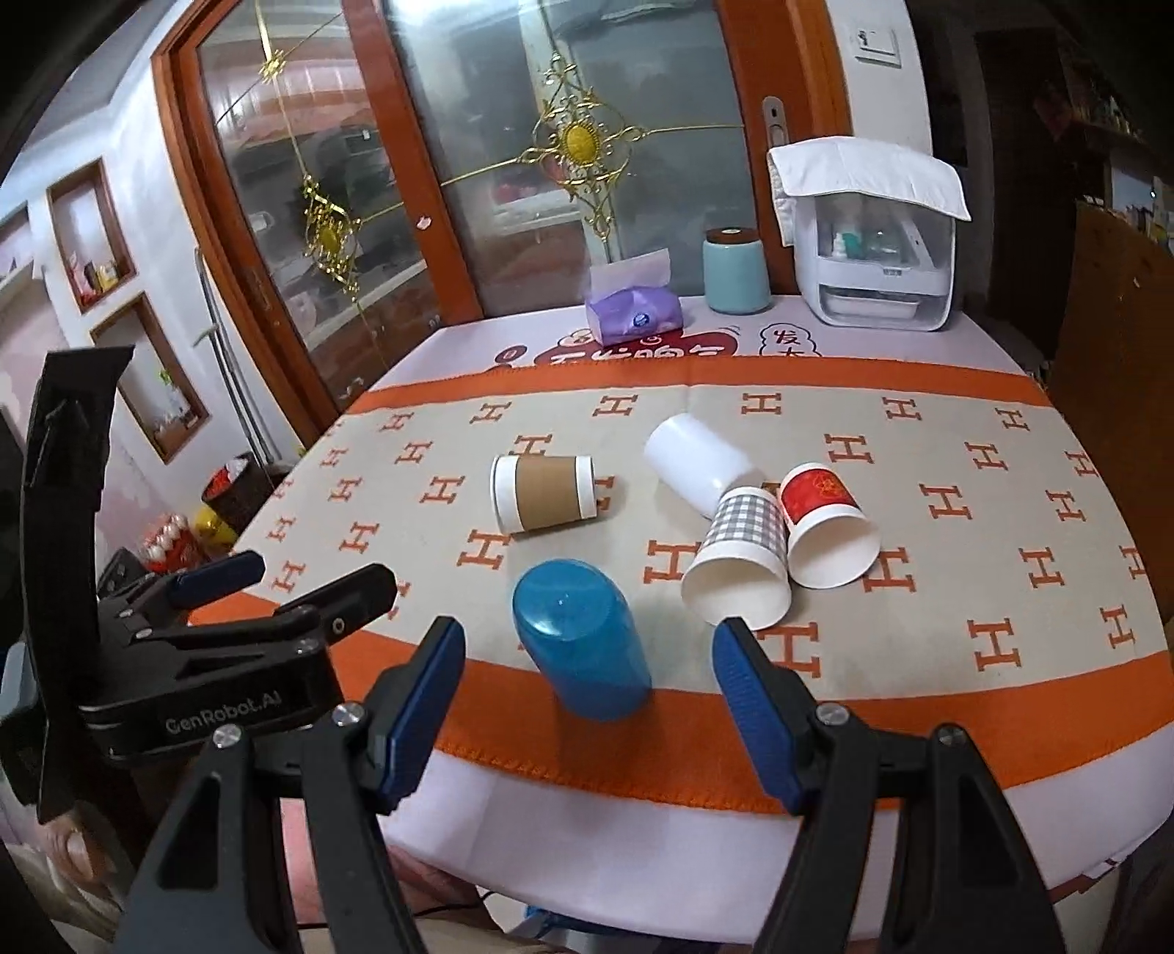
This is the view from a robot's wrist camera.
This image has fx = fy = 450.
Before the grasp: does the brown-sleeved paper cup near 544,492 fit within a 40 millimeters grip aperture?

no

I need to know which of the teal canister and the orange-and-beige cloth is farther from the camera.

the teal canister

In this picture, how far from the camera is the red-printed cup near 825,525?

288 millimeters

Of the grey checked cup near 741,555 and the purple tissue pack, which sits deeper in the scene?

the purple tissue pack

